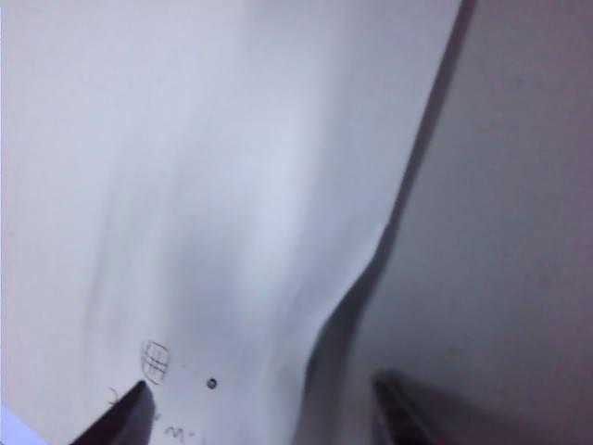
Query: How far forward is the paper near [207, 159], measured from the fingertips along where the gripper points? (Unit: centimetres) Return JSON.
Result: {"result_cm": 4.6}
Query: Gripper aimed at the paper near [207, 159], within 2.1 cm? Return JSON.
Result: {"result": false}
